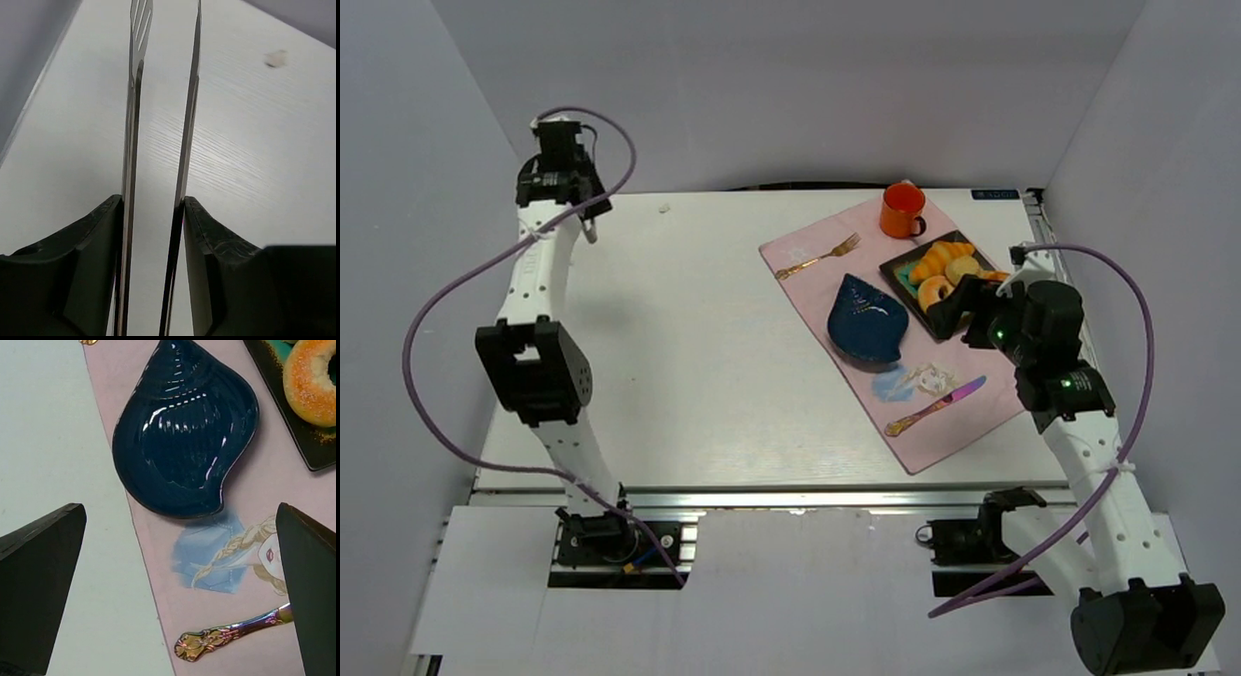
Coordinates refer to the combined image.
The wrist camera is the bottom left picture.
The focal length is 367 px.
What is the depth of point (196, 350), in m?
0.39
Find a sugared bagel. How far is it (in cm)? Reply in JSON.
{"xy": [333, 374], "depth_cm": 34.3}
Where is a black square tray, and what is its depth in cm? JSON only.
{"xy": [335, 453], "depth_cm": 33.0}
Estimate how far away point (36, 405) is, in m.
0.50
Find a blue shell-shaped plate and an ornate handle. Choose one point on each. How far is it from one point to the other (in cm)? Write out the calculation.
Blue shell-shaped plate: at (186, 425), depth ≈ 38.1 cm
Ornate handle: at (232, 630), depth ≈ 34.0 cm
Gap in the image plane ≈ 20.2 cm
Depth gap = 38.1 − 34.0 = 4.1 cm
Distance = √(gap in the image plane² + depth gap²) = √(20.2² + 4.1²) = 20.6 cm
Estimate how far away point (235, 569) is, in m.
0.35
